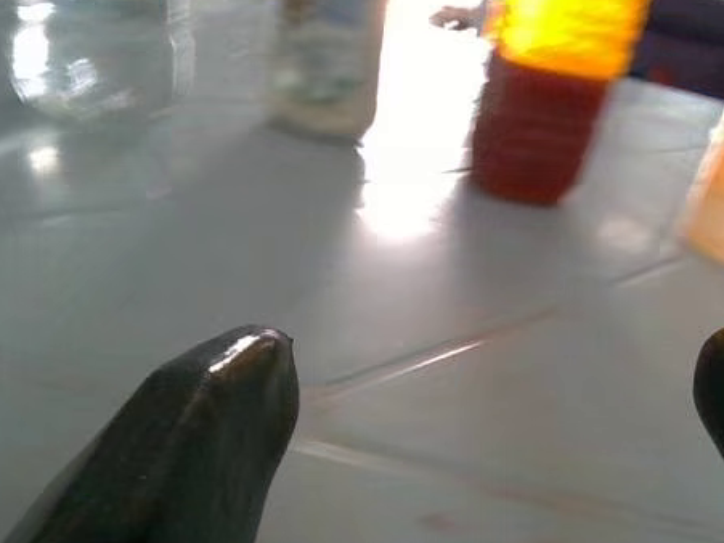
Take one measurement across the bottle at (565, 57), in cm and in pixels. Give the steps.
Real size ≈ 6.2 cm
Edge pixels: (496, 39), (621, 73)
Size in pixels = √((621 − 496)² + (73 − 39)²) = 130 px
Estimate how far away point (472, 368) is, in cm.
19.3
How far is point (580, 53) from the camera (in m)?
0.30
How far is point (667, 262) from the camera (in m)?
0.31
